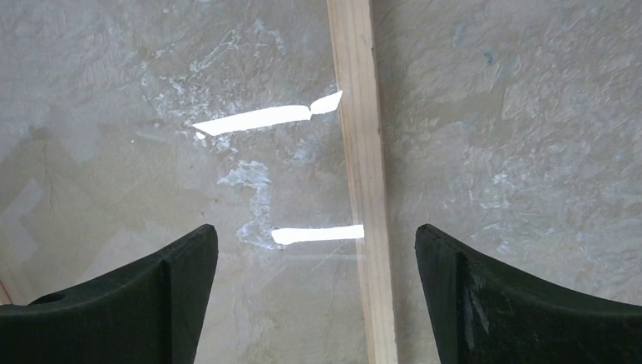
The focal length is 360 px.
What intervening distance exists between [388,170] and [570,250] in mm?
107

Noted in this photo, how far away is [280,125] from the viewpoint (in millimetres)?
200

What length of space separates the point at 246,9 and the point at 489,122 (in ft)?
0.437

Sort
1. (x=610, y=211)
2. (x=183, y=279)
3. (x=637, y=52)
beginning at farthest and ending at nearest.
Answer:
(x=610, y=211) → (x=637, y=52) → (x=183, y=279)

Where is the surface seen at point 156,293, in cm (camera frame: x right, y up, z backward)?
(-4.3, -2.9, -9.3)

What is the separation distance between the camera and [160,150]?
0.219m

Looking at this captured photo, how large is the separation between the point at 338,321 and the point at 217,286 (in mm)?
87

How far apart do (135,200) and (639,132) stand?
281 mm

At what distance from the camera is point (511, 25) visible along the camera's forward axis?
16.4cm

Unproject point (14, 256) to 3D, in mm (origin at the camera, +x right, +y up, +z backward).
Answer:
(-238, -58, -275)

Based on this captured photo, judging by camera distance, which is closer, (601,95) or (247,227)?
(601,95)

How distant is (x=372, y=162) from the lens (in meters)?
0.195

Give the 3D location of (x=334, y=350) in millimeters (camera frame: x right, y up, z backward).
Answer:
(9, -117, -247)

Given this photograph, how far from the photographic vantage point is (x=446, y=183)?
19.3 cm

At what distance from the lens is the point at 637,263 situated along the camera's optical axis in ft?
0.618

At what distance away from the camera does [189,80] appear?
20.1 centimetres

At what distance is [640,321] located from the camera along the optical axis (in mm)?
45

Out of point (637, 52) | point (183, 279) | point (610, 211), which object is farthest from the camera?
point (610, 211)

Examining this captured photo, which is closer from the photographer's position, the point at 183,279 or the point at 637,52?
the point at 183,279

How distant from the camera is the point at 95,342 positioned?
67 millimetres

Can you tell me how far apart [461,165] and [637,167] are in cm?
8.1

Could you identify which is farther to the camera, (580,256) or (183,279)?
(580,256)

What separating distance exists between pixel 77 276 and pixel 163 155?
135 millimetres
